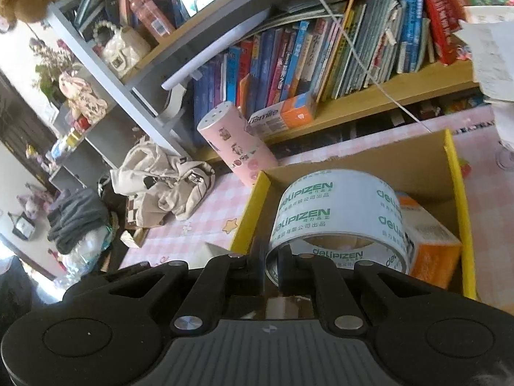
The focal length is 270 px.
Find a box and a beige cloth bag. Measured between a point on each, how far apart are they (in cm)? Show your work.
Box: pixel (296, 112), depth ≈ 51.7 cm
Beige cloth bag: pixel (162, 183), depth ≈ 63.6 cm
Gap in the image plane ≈ 34.2 cm
Depth gap = 63.6 − 51.7 = 11.9 cm
Distance = √(gap in the image plane² + depth gap²) = √(34.2² + 11.9²) = 36.2 cm
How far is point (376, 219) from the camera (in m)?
0.11
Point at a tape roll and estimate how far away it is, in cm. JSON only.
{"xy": [343, 216], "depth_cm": 10.8}
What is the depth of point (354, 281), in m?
0.08
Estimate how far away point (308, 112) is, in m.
0.51
